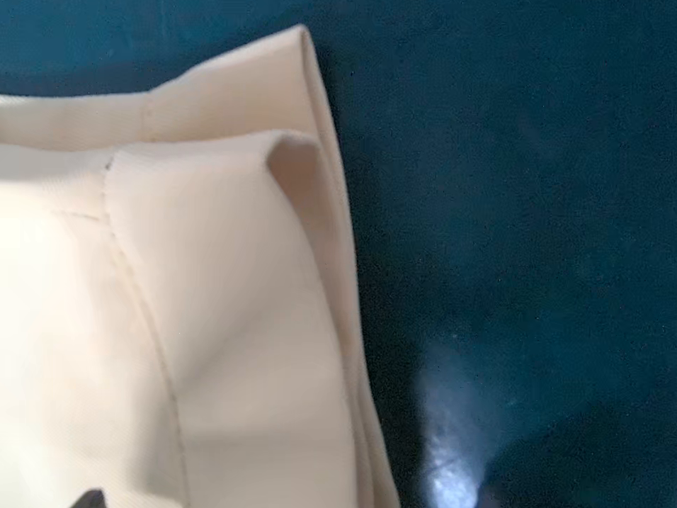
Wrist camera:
The distance between the lens and the spot at pixel (0, 70) is 12 cm.
The distance between the lens and the spot at pixel (425, 268) is 10 cm.
The distance between the lens and the spot at pixel (349, 297) is 9 cm.
The distance between the lens and the spot at pixel (171, 340) is 9 cm.
The distance between the lens and the spot at pixel (455, 448) is 10 cm.
The distance between the lens and the spot at pixel (115, 102) is 11 cm.
Along the camera's viewing axis, the spot at pixel (54, 244) is 9 cm out.
A straight line from the spot at pixel (171, 340) to the spot at pixel (0, 70) would be 10 cm long.
